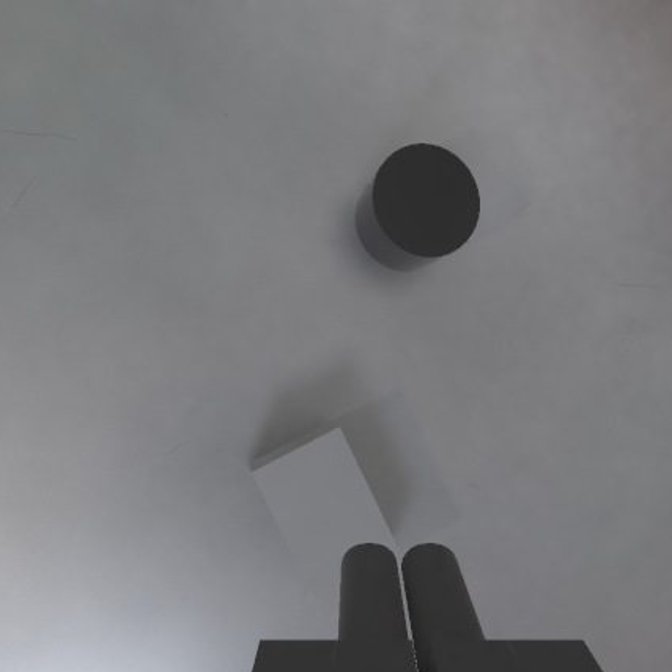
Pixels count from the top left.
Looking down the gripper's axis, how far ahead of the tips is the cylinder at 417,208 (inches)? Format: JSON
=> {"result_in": 3.8}
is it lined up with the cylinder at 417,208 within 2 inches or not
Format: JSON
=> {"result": false}
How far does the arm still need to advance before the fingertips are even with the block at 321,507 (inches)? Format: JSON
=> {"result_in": 2.8}
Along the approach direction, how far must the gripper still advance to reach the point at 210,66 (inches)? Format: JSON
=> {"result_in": 4.6}
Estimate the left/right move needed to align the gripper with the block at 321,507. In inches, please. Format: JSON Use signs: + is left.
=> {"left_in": 0.8}
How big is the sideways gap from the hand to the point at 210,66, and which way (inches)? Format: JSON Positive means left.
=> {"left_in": 2.5}
